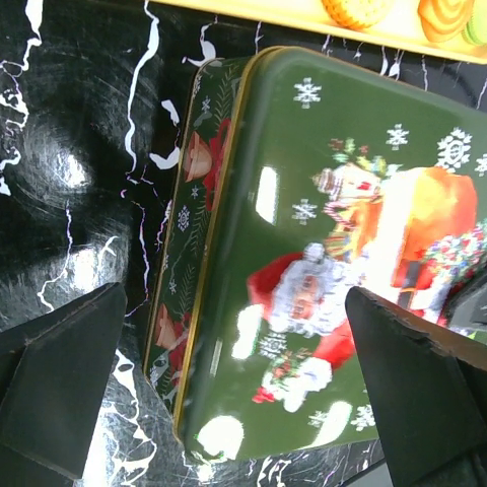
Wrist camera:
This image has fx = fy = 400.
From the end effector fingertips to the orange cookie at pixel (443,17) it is 207 mm.
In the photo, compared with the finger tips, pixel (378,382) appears lower.
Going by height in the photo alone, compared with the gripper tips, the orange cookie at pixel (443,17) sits higher.
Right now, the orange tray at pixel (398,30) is 185 mm from the gripper tips.
